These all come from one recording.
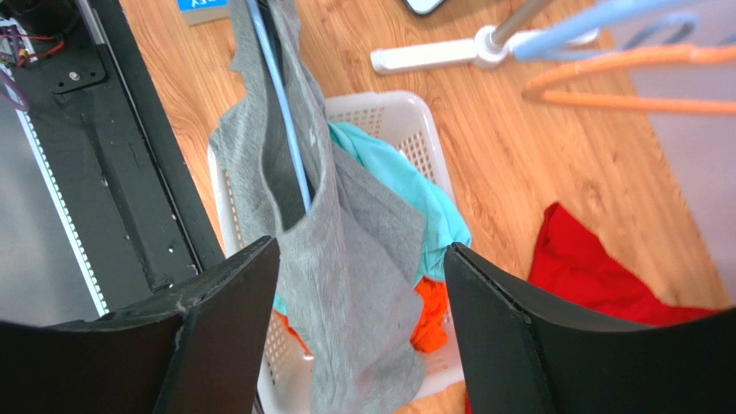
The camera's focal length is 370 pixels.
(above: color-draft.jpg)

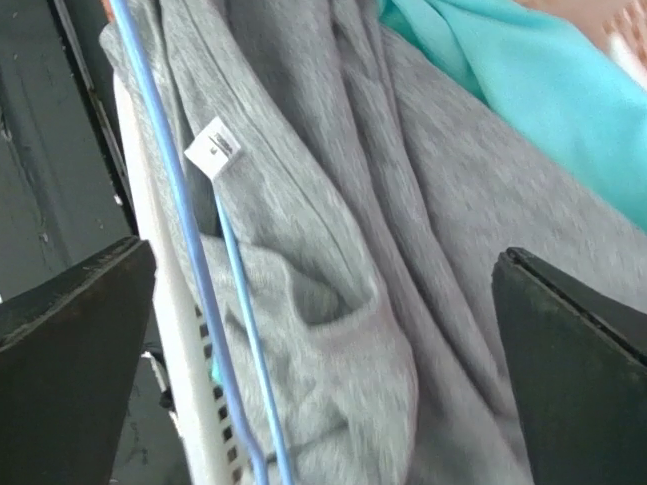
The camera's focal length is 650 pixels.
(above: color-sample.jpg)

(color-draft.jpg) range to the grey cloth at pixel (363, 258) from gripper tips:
22.9 centimeters
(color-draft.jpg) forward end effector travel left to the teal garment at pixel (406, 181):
21.9 centimeters
